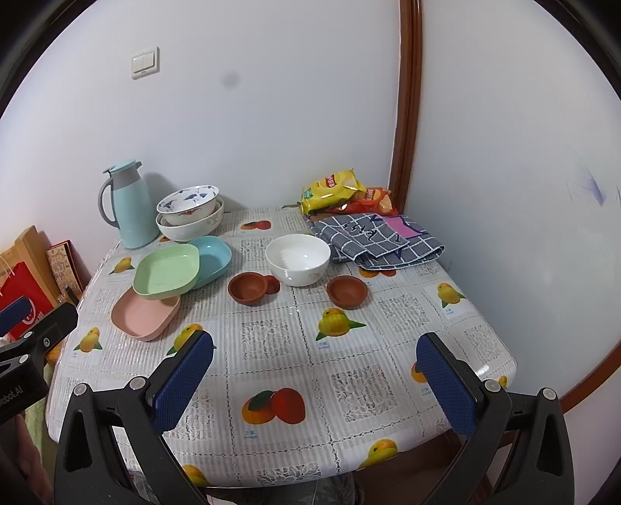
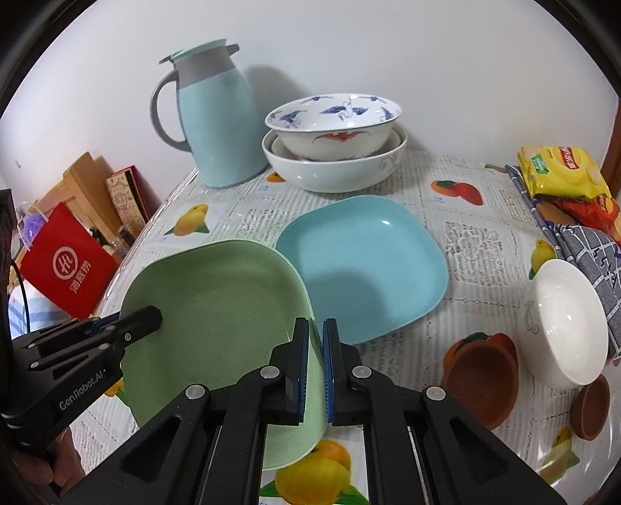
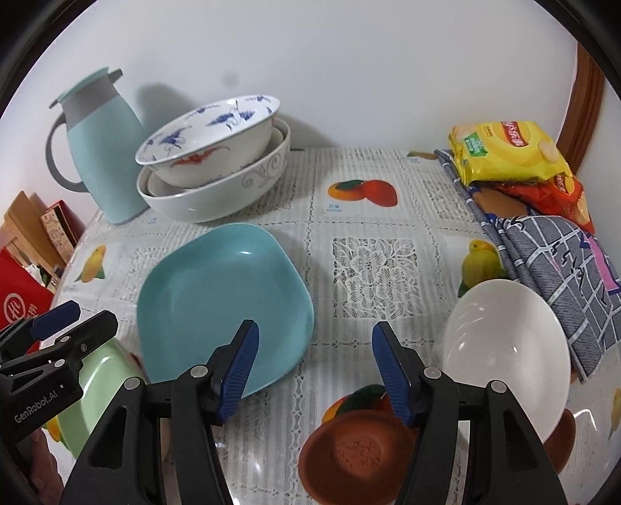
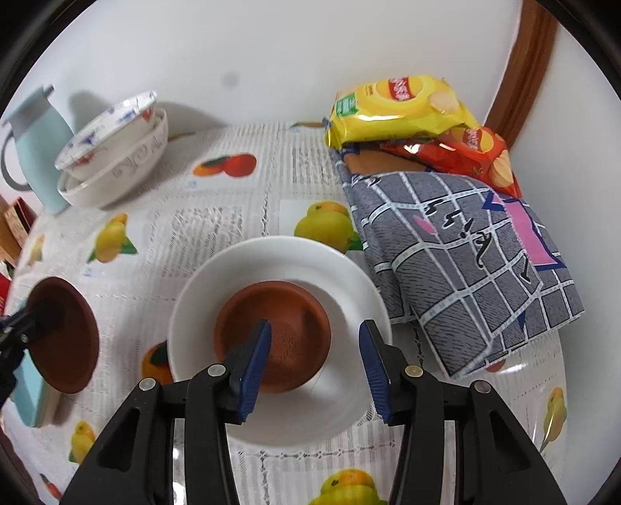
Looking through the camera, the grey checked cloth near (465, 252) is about 182mm away.
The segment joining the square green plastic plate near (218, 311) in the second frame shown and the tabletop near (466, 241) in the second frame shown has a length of 255mm.
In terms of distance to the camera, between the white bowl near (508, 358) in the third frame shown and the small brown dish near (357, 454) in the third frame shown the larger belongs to the white bowl.
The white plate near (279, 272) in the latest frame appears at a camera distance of 155mm.
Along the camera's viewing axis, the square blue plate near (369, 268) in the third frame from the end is 221mm out.
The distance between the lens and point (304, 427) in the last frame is 104mm.
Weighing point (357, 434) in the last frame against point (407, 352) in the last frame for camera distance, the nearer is point (357, 434) in the last frame.
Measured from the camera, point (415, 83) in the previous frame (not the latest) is 253mm away.
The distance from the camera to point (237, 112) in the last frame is 316mm.
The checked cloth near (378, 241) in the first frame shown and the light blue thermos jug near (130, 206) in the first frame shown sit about 637mm from each other.
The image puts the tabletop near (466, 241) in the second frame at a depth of 229mm.
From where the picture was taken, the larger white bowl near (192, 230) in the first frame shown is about 511mm away.
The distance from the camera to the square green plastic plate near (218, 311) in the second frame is 155mm.
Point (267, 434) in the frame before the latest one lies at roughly 133mm from the camera.
